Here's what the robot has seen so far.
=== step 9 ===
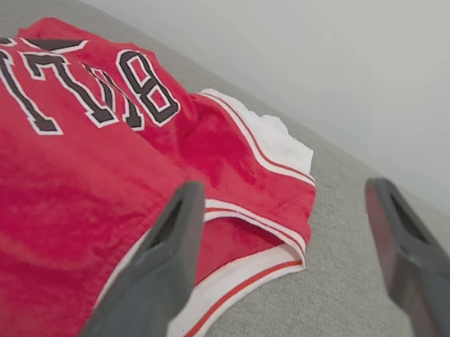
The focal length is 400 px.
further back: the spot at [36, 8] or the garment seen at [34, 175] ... the spot at [36, 8]
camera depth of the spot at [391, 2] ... 481 millimeters
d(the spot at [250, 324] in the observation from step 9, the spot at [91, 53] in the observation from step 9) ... 202 millimeters
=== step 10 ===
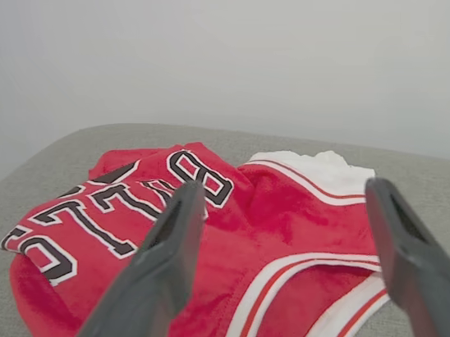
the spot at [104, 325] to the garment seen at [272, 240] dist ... 207 millimeters
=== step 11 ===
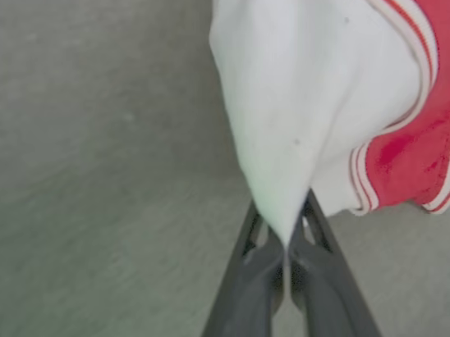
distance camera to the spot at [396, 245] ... 213 millimeters
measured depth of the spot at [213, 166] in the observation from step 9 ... 298 millimeters
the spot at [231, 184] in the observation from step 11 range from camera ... 176 millimeters
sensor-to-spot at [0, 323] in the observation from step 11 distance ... 143 millimeters
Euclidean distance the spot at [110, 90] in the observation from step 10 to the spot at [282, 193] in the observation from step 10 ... 419 millimeters
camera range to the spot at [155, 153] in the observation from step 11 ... 168 millimeters
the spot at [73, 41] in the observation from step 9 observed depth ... 286 millimeters
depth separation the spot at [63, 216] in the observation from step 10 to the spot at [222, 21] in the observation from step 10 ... 293 millimeters
